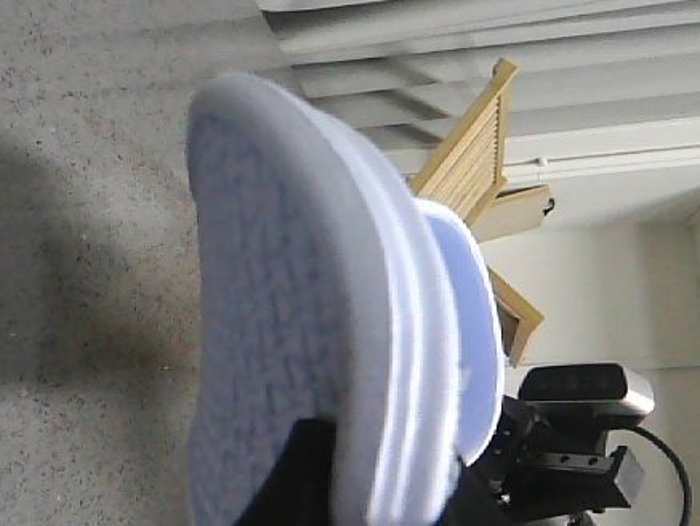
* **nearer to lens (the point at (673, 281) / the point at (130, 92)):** point at (130, 92)
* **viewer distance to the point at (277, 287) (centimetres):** 13
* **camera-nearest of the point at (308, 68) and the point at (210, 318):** point at (210, 318)
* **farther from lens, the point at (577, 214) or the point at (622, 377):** point at (577, 214)
